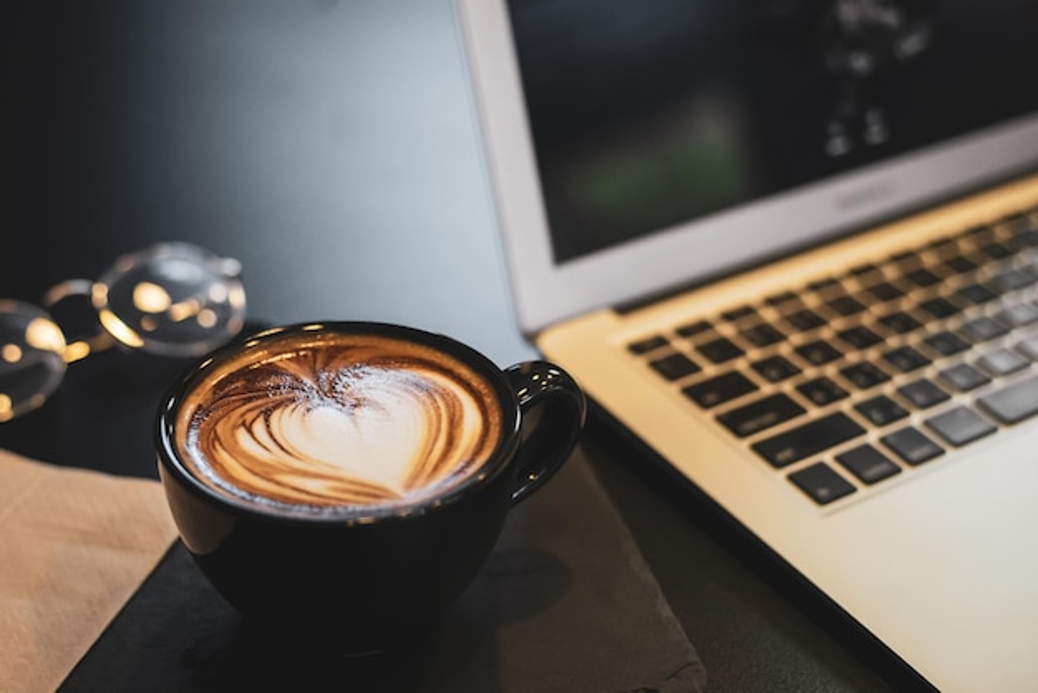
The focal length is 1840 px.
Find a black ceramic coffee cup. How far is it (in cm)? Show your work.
Location: (355, 471)
Edges: (169, 504), (581, 428)
Apparent size = sqrt((581 - 169)^2 + (504 - 428)^2) = 419 px
Physical size ≈ 11.5 cm
Depth = focal length * physical size / apparent size = 1840 * 11.5 / 419 = 50.5 cm
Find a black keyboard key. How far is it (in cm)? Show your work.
Location: (808, 440)
Edges: (760, 455), (856, 423)
Apparent size = sqrt((856 - 760)^2 + (455 - 423)^2) = 101 px
Physical size ≈ 3.4 cm
Depth = focal length * physical size / apparent size = 1840 * 3.4 / 101 = 61.9 cm
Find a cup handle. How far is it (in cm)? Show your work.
Location: (544, 421)
Edges: (531, 494), (549, 363)
Apparent size = sqrt((549 - 531)^2 + (494 - 363)^2) = 132 px
Physical size ≈ 3.9 cm
Depth = focal length * physical size / apparent size = 1840 * 3.9 / 132 = 54.4 cm
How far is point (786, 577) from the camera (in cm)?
56.1
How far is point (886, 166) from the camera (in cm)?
76.0
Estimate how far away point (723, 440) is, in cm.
61.1
